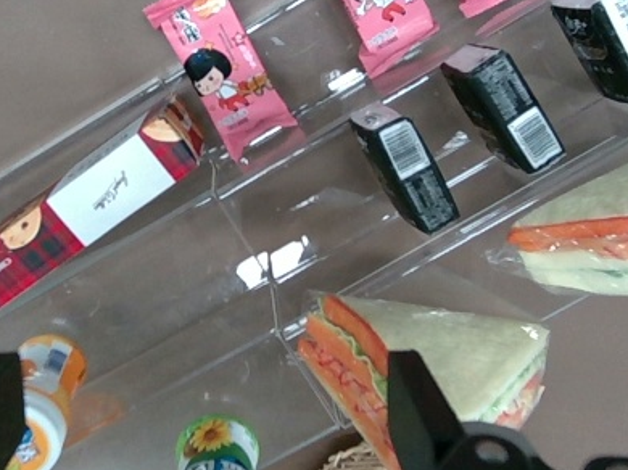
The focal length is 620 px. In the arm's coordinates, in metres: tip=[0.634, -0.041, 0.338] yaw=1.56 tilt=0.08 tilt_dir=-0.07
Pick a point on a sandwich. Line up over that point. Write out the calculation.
Sandwich: pixel (485, 361)
Where the gripper would land: (239, 138)
Error right in the image: about 0.129 m
Error up in the image: about -0.095 m
Image right, in the arm's axes = (cos(yaw), sin(yaw)) = (cos(1.56), sin(1.56)) = (0.011, 1.000)
Image up, in the arm's axes = (-sin(yaw), cos(yaw)) = (-1.000, 0.011)
Move = error right * image right + error up * image up = 0.129 * (0.011, 1.000) + (-0.095) * (-1.000, 0.011) = (0.096, 0.128) m
New position = tip + move = (0.634, -0.041) + (0.096, 0.128) = (0.730, 0.087) m
Length of the move = sqrt(0.096^2 + 0.128^2) = 0.160 m
Lined up already (within 0.02 m)? 0.160 >= 0.02, so no
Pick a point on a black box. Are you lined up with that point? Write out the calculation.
Black box: pixel (491, 90)
Where the gripper would land: (239, 138)
Error right in the image: about 0.144 m
Error up in the image: about 0.041 m
Image right, in the arm's axes = (cos(yaw), sin(yaw)) = (cos(1.56), sin(1.56)) = (0.011, 1.000)
Image up, in the arm's axes = (-sin(yaw), cos(yaw)) = (-1.000, 0.011)
Move = error right * image right + error up * image up = 0.144 * (0.011, 1.000) + 0.041 * (-1.000, 0.011) = (-0.039, 0.144) m
New position = tip + move = (0.634, -0.041) + (-0.039, 0.144) = (0.595, 0.103) m
Length of the move = sqrt((-0.039)^2 + 0.144^2) = 0.149 m
Lined up (within 0.02 m)? 0.149 >= 0.02, so no
